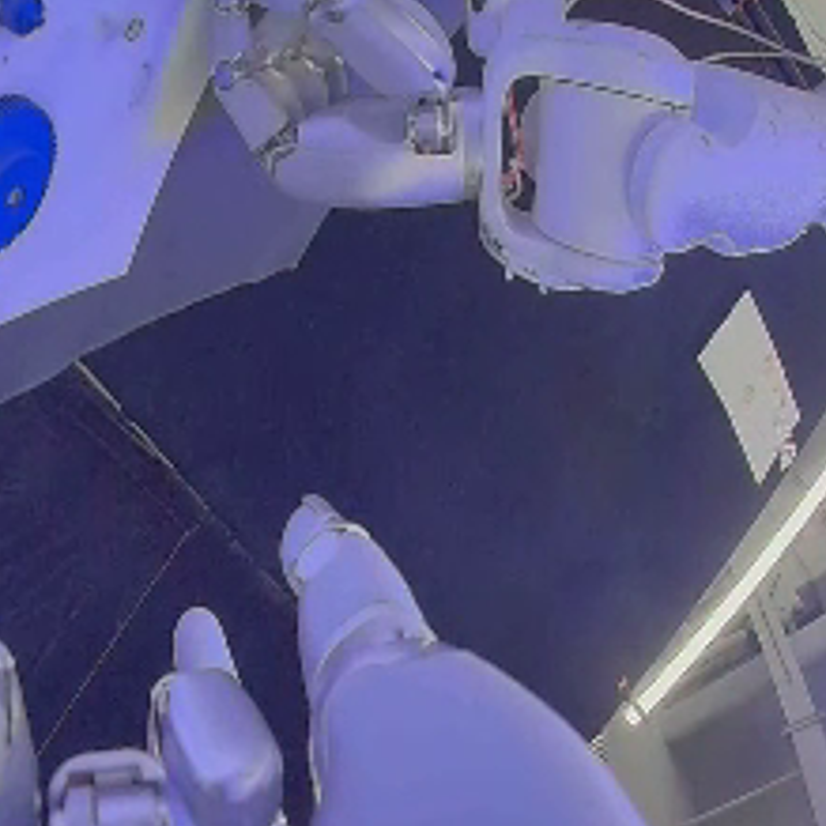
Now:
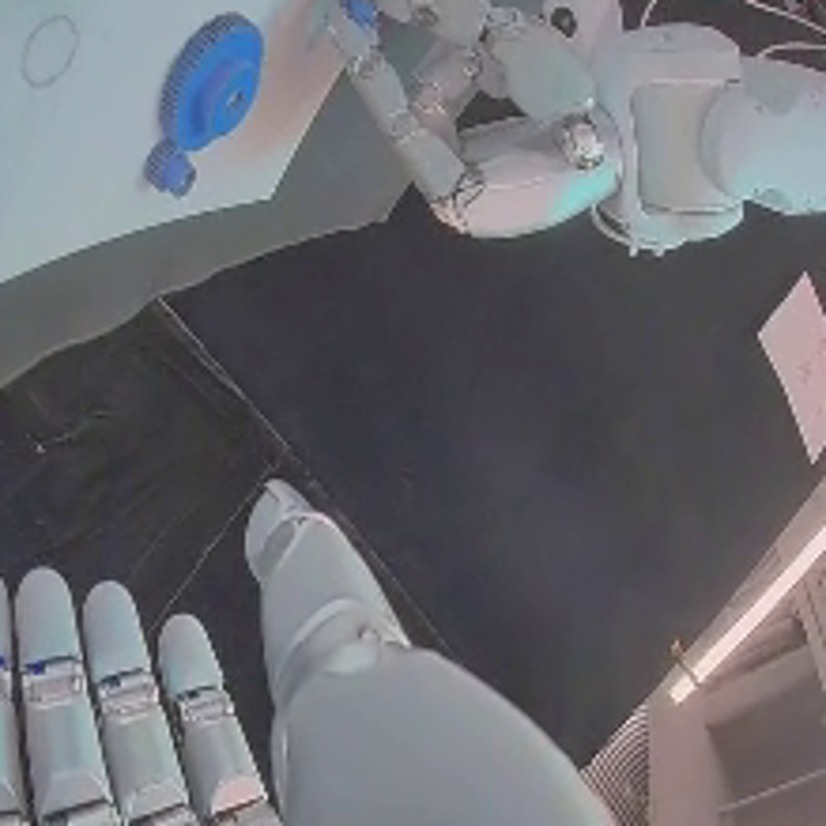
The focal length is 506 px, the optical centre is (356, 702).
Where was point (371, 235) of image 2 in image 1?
[279, 285]
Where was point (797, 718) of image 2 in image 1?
[756, 728]
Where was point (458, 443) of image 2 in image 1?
[384, 493]
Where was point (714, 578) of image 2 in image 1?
[660, 612]
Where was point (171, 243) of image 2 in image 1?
out of view
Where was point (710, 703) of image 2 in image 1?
[668, 719]
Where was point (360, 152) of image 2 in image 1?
[240, 203]
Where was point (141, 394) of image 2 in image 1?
[51, 464]
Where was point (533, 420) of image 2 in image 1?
[462, 464]
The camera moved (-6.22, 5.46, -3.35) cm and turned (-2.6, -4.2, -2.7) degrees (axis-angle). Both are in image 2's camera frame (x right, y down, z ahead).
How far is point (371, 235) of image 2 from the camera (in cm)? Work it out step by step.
Match in image 1: (279, 285)
Lens distortion: too large to triangulate
Depth ≈ 76.2 cm
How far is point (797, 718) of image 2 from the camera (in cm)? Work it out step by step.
Match in image 1: (756, 728)
Lens distortion: too large to triangulate
Depth ≈ 218.5 cm
